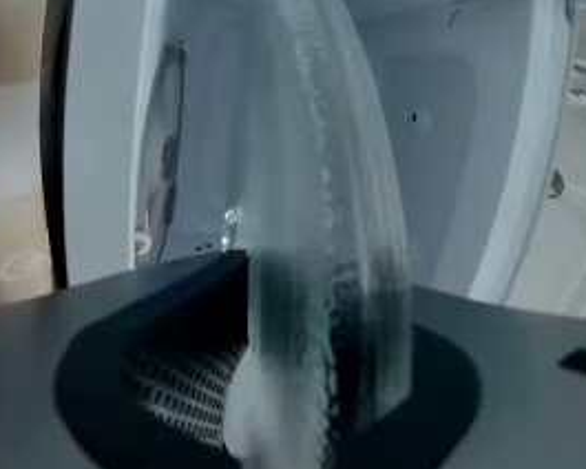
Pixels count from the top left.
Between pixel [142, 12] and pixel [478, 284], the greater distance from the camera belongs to pixel [478, 284].
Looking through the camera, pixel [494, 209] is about 17cm away.
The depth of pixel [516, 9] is 12cm.
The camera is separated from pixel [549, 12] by 12cm.
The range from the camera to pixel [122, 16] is 9cm.
